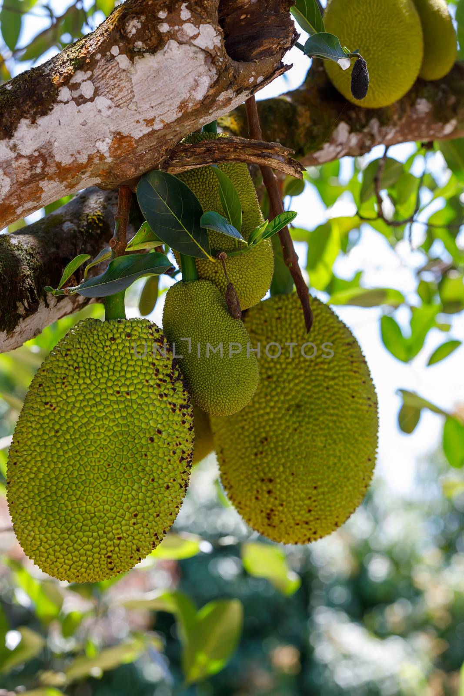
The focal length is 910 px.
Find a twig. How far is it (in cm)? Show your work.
Pixel: (276, 211)
Edge pixels: (247, 100), (309, 330)
Size in the image = √((309 − 247)² + (330 − 100)²) = 238 px
Physical size ≈ 36.9 cm
Depth = focal length × physical size / size in the image = 910 × 36.9 / 238 = 141.1 cm
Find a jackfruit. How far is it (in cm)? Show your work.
Pixel: (101, 450)
Edge pixels: (71, 580), (132, 319)
Size in the image = √((132 − 71)² + (580 − 319)²) = 268 px
Physical size ≈ 33.7 cm
Depth = focal length × physical size / size in the image = 910 × 33.7 / 268 = 114.4 cm
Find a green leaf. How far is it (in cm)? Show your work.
Pixel: (123, 274)
Edge pixels: (73, 292), (167, 257)
Size in the image = √((167 − 73)² + (292 − 257)²) = 100 px
Physical size ≈ 13.0 cm
Depth = focal length × physical size / size in the image = 910 × 13.0 / 100 = 118.3 cm
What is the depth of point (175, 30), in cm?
109.6
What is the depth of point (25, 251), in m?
1.317
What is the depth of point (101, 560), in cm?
113.3
